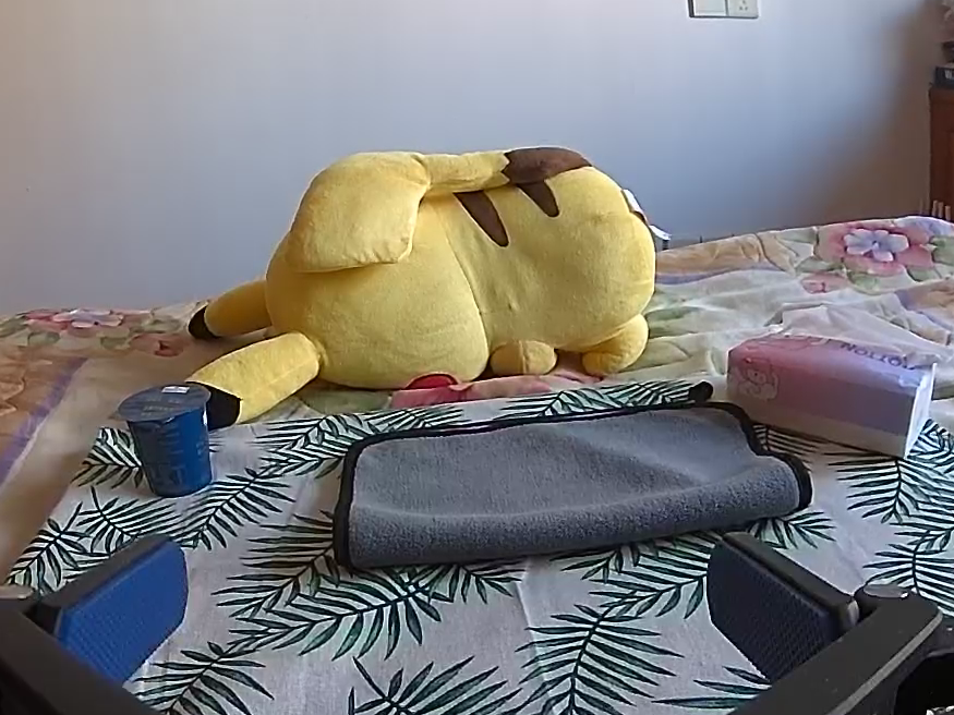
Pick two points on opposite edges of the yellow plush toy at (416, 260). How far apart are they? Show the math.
Actual span ≈ 20.6 cm
Opposite edges: (402, 153), (431, 373)
Span in pixels = √((431 − 402)² + (373 − 153)²) = 222 px
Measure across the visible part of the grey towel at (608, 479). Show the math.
Actual span ≈ 27.1 cm
Opposite edges: (337, 508), (788, 461)
Span in pixels = √((788 − 337)² + (508 − 461)²) = 453 px
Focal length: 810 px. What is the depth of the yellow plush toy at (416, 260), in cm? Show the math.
Depth = focal length × actual span / span in pixels = 810 × 20.6 / 222 = 75.2 cm
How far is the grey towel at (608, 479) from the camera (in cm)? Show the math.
Depth = focal length × actual span / span in pixels = 810 × 27.1 / 453 = 48.5 cm
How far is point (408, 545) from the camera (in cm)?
43.9
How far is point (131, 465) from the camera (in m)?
0.587
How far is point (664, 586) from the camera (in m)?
0.407
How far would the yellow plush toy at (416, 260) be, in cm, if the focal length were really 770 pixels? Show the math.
Depth = focal length × actual span / span in pixels = 770 × 20.6 / 222 = 71.5 cm
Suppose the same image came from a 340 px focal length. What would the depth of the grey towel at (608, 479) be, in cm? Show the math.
Depth = focal length × actual span / span in pixels = 340 × 27.1 / 453 = 20.3 cm
